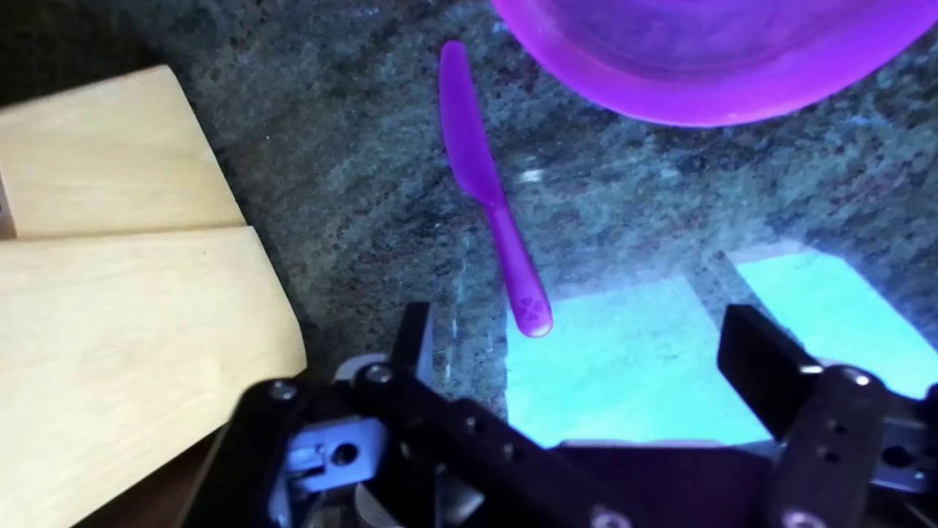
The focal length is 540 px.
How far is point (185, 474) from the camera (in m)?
0.350
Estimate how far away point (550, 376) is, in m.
0.349
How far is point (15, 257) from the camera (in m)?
0.160
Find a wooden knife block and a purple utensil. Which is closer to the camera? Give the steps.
Wooden knife block: at (140, 293), depth ≈ 20.6 cm
Purple utensil: at (497, 199), depth ≈ 28.7 cm
Compare the depths: 20.6 < 28.7
Answer: wooden knife block
